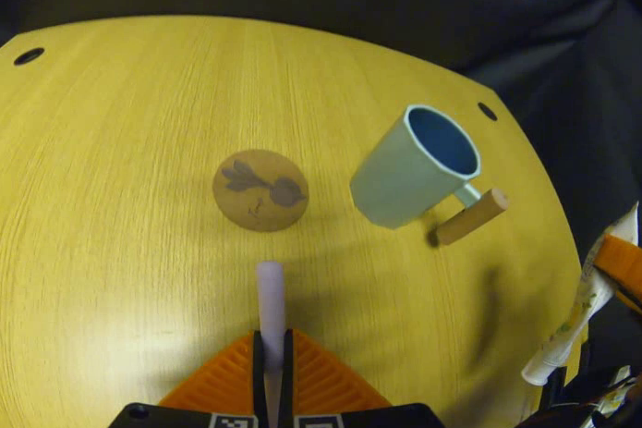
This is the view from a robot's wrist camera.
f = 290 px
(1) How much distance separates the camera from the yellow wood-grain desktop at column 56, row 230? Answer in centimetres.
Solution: approx. 19.1 centimetres
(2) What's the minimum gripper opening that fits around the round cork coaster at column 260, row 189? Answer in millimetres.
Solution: approx. 83 millimetres
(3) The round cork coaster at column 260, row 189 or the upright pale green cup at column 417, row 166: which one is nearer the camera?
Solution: the upright pale green cup
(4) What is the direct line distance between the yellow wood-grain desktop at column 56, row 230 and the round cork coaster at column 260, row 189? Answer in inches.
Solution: approx. 7.1 inches
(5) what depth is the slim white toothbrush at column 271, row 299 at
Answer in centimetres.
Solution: approx. 13.4 centimetres
